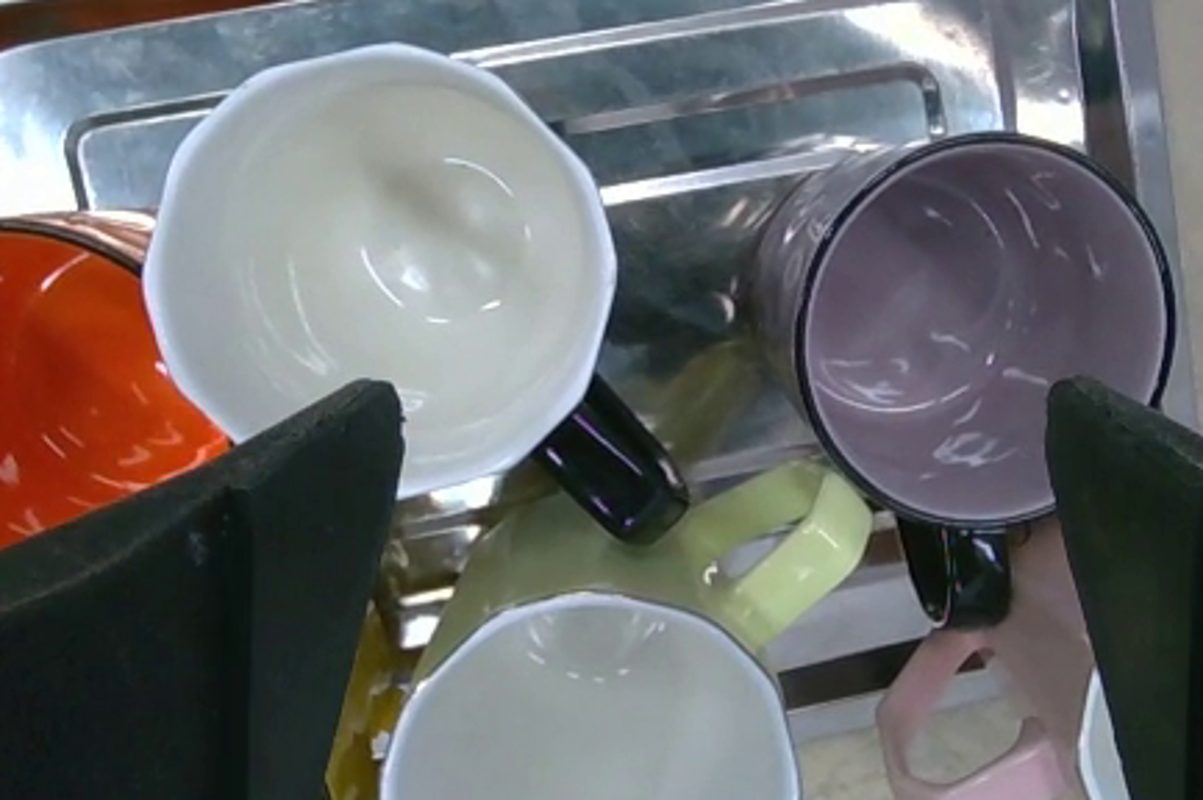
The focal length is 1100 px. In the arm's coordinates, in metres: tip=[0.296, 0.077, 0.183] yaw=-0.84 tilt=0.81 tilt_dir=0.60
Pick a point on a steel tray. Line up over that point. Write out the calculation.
Steel tray: at (720, 23)
Spot straight below the gripper: (647, 282)
Offset right in the image ≈ 0.022 m
Offset up in the image ≈ 0.074 m
Image right, in the arm's axes = (cos(yaw), sin(yaw)) = (cos(-0.84), sin(-0.84)) = (0.667, -0.745)
Image up, in the arm's axes = (-sin(yaw), cos(yaw)) = (0.745, 0.667)
Move = offset right * image right + offset up * image up = 0.022 * (0.667, -0.745) + 0.074 * (0.745, 0.667) = (0.070, 0.033) m
Goal = tip + move = (0.296, 0.077) + (0.070, 0.033) = (0.366, 0.110) m
Distance to move = sqrt(0.070^2 + 0.033^2) = 0.077 m
Lined up before moving (within 0.02 m)? 0.077 >= 0.02, so no
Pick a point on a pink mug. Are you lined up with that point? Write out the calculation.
Pink mug: at (1040, 654)
Spot straight below the gripper: (647, 282)
Offset right in the image ≈ 0.083 m
Offset up in the image ≈ -0.080 m
Image right, in the arm's axes = (cos(yaw), sin(yaw)) = (cos(-0.84), sin(-0.84)) = (0.667, -0.745)
Image up, in the arm's axes = (-sin(yaw), cos(yaw)) = (0.745, 0.667)
Move = offset right * image right + offset up * image up = 0.083 * (0.667, -0.745) + (-0.080) * (0.745, 0.667) = (-0.004, -0.115) m
Goal = tip + move = (0.296, 0.077) + (-0.004, -0.115) = (0.292, -0.038) m
Distance to move = sqrt((-0.004)^2 + (-0.115)^2) = 0.115 m
Lined up (within 0.02 m)? 0.115 >= 0.02, so no
